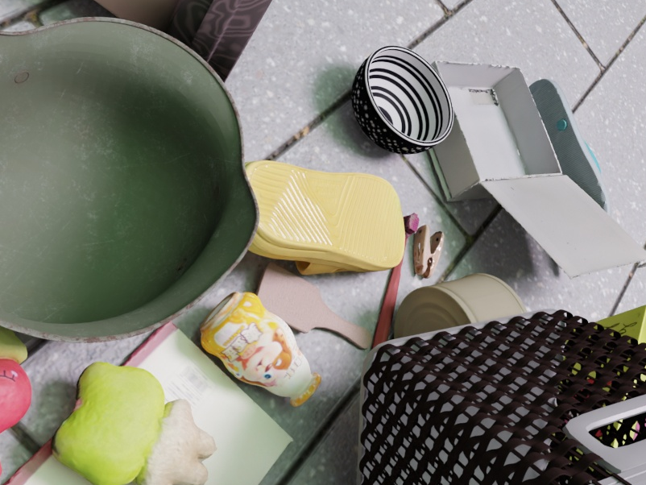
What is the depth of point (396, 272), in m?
0.77
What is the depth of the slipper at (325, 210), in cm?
69.8
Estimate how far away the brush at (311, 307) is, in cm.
71.1
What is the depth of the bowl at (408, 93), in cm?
82.3
